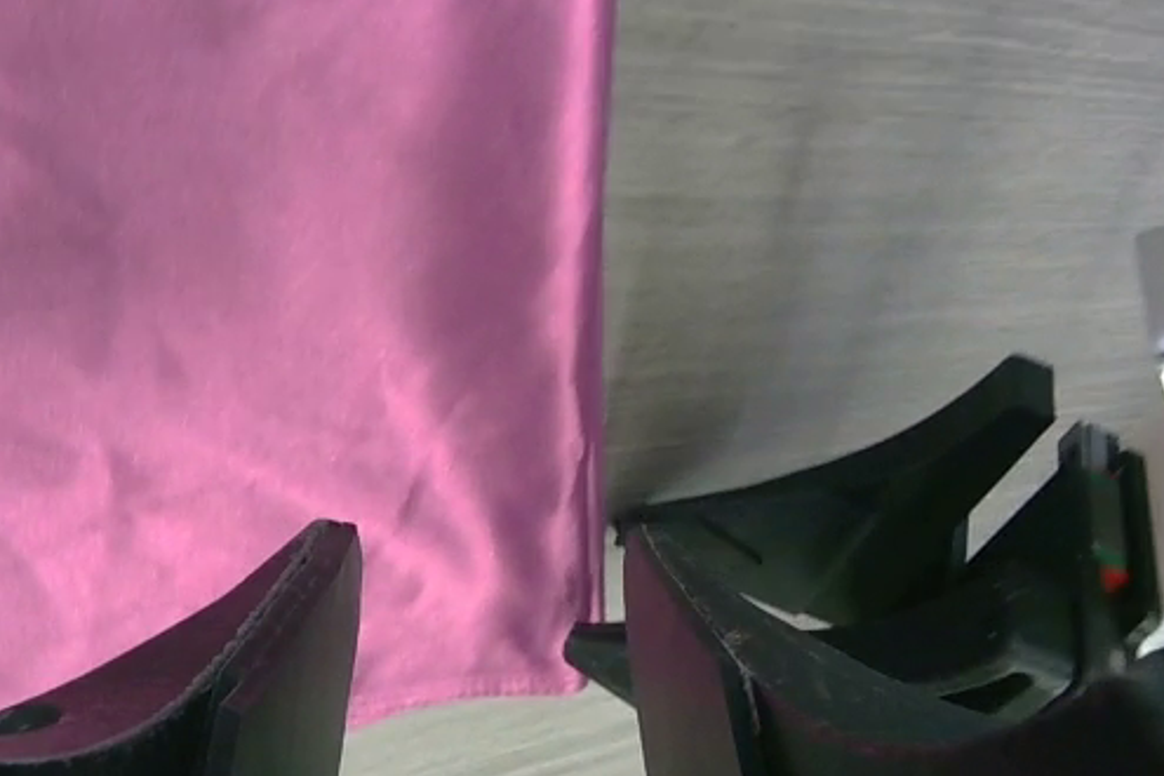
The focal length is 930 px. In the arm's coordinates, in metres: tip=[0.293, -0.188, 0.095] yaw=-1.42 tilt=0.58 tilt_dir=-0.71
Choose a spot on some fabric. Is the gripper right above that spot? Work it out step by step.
Fabric: pixel (182, 177)
Spot straight below the gripper: (333, 349)
Gap right in the image ≈ -0.028 m
Gap up in the image ≈ 0.044 m
Image right, in the arm's axes = (cos(yaw), sin(yaw)) = (cos(-1.42), sin(-1.42)) = (0.150, -0.989)
Image up, in the arm's axes = (-sin(yaw), cos(yaw)) = (0.989, 0.150)
Move = gap right * image right + gap up * image up = -0.028 * (0.150, -0.989) + 0.044 * (0.989, 0.150) = (0.039, 0.034) m
New position = tip + move = (0.293, -0.188) + (0.039, 0.034) = (0.332, -0.154) m
Distance to move = sqrt(0.039^2 + 0.034^2) = 0.052 m
Lined up (within 0.02 m)? 0.052 >= 0.02, so no
